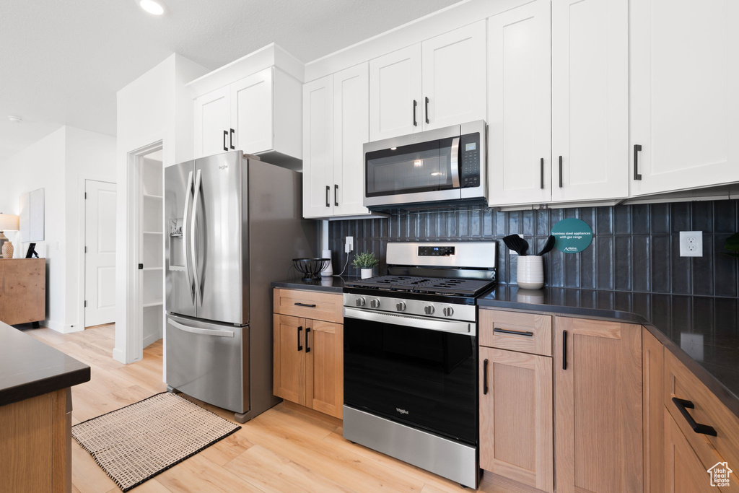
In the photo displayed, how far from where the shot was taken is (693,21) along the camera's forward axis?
129 cm

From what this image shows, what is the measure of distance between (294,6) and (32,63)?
2519 mm

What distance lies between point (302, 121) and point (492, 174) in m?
1.55

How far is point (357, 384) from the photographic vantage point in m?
1.95

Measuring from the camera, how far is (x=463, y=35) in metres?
1.95

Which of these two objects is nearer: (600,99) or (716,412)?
(716,412)

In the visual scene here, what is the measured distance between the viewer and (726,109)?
1193mm

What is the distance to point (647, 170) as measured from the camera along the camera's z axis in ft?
4.89

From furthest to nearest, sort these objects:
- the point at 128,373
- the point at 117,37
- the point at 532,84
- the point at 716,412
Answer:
the point at 128,373, the point at 117,37, the point at 532,84, the point at 716,412

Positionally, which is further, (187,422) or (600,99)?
(187,422)

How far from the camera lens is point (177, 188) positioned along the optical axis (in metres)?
2.53

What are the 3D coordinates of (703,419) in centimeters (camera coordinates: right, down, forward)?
(77, 39, 76)

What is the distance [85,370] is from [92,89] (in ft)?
12.7

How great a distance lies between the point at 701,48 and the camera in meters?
1.27

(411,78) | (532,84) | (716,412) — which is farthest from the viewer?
(411,78)

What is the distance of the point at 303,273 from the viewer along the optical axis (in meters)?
2.55

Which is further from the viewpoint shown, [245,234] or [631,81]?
[245,234]

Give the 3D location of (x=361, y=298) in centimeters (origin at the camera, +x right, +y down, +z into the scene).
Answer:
(-5, 30, 192)

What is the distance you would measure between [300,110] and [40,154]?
479 centimetres

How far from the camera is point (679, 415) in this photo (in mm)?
911

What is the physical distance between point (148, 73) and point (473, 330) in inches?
138

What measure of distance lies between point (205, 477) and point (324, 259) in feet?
4.77

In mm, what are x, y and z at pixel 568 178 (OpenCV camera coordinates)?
(1016, -347, 1705)
